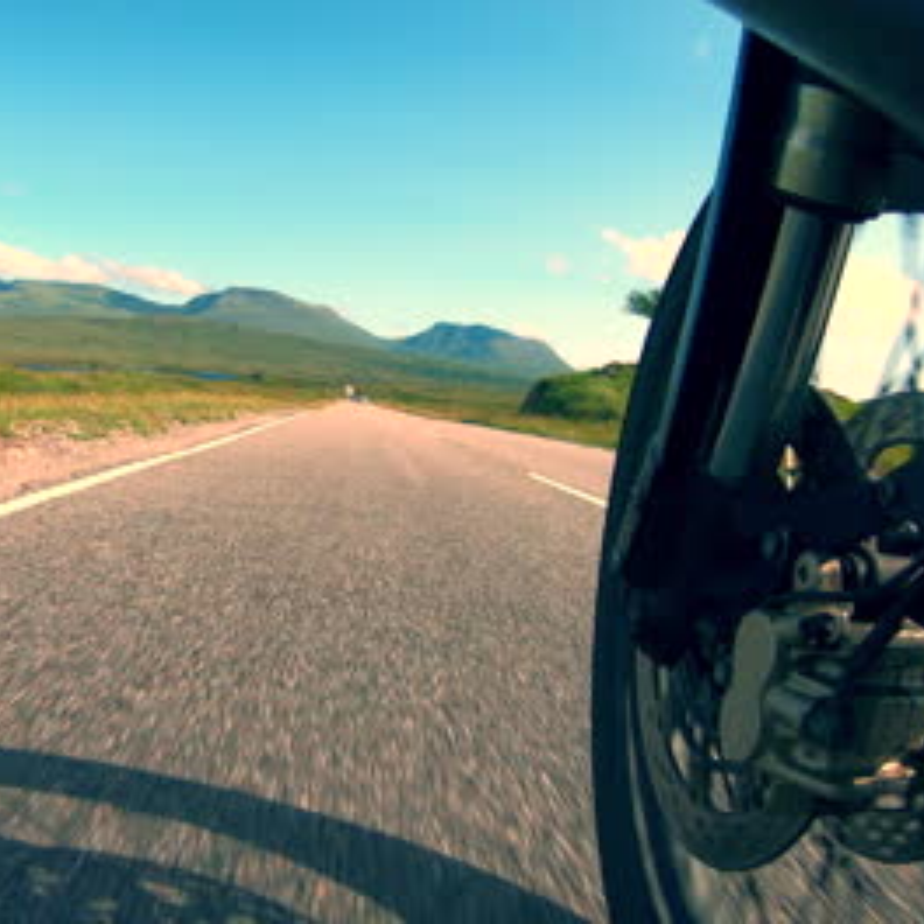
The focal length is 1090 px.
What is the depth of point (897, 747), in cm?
68.4
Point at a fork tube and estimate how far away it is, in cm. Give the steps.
Position in the image: (803, 267)
Edge pixels: (733, 484), (852, 99)
Span in the image = √((852 - 733)² + (484 - 99)²) = 403 px
Physical span ≈ 25.5 cm
Depth = focal length × physical span / span in the image = 1090 × 25.5 / 403 = 69.0 cm
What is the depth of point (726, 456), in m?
0.690
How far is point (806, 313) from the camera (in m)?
0.688
